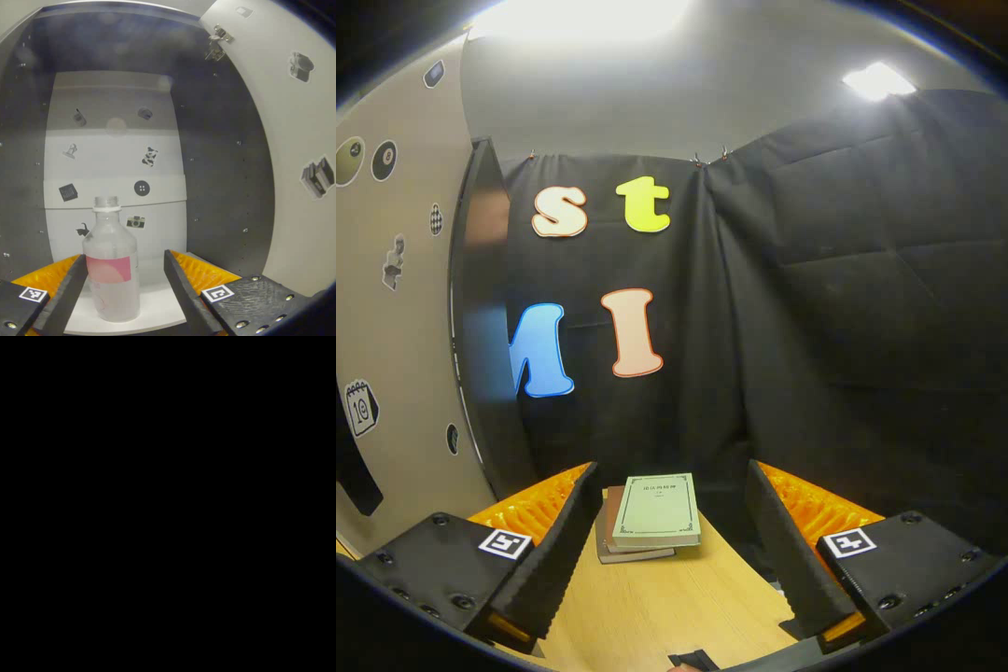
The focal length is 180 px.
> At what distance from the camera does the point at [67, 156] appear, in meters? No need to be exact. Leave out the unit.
0.38
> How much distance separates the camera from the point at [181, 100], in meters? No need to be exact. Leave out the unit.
0.47
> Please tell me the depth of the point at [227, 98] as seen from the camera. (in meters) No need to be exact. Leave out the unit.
0.30
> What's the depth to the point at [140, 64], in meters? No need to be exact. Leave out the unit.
0.45
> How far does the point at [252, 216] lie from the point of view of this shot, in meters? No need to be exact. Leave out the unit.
0.25
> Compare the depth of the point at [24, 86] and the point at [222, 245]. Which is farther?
point at [222, 245]
